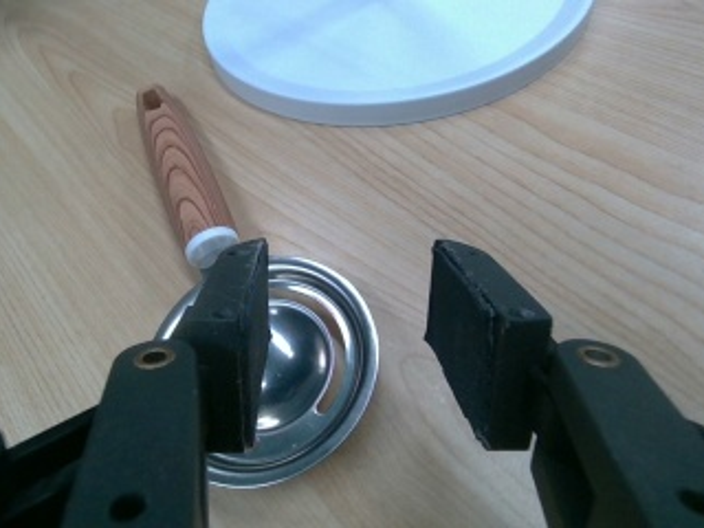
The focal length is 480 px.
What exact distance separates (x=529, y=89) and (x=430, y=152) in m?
0.06

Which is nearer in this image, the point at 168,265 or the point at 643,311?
the point at 643,311

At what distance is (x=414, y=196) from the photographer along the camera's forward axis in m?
0.19

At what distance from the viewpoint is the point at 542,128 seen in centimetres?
20.1

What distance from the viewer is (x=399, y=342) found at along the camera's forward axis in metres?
0.15

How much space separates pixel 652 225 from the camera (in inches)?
6.65

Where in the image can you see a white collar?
(210,243)

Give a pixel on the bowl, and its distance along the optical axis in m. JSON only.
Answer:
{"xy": [298, 368], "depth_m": 0.144}

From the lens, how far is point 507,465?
0.432 feet

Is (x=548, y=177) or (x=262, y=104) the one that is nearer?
(x=548, y=177)

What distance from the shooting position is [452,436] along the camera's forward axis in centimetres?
13.7

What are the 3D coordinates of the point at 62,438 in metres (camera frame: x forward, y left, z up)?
(0.062, 0.039, -0.024)

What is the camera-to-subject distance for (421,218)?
18.2 cm

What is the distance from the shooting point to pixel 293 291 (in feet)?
0.52

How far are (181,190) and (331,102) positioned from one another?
77 mm

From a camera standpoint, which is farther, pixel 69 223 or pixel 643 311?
pixel 69 223

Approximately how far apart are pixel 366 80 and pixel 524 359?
0.17 meters

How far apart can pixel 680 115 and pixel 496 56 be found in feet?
0.25

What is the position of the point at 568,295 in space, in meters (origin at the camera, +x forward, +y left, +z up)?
(0.158, -0.069, -0.010)
